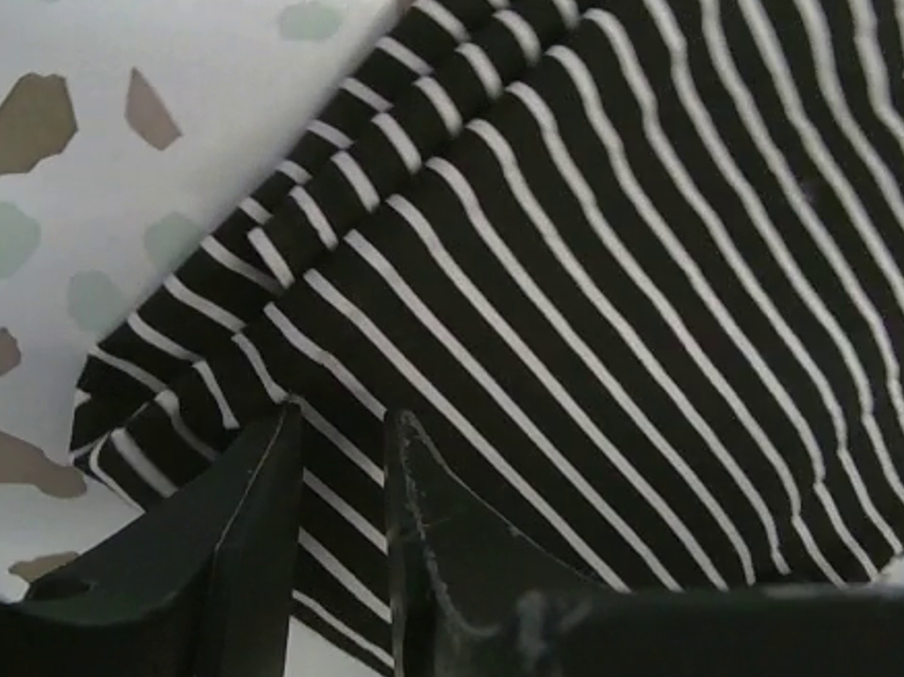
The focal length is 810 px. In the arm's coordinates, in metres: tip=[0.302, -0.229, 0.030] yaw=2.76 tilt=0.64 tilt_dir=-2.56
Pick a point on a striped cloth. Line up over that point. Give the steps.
Striped cloth: at (657, 211)
Going straight down, the gripper lands at: (321, 401)
Offset right in the image ≈ 0.078 m
Offset up in the image ≈ 0.032 m
Image right, in the arm's axes = (cos(yaw), sin(yaw)) = (cos(2.76), sin(2.76)) = (-0.928, 0.372)
Image up, in the arm's axes = (-sin(yaw), cos(yaw)) = (-0.372, -0.928)
Move = offset right × image right + offset up × image up = 0.078 × (-0.928, 0.372) + 0.032 × (-0.372, -0.928) = (-0.084, -0.001) m
Target = tip + move = (0.302, -0.229) + (-0.084, -0.001) = (0.218, -0.230) m
Distance to move = √((-0.084)² + (-0.001)²) = 0.084 m
Already lined up (within 0.02 m)? 0.084 ≥ 0.02, so no
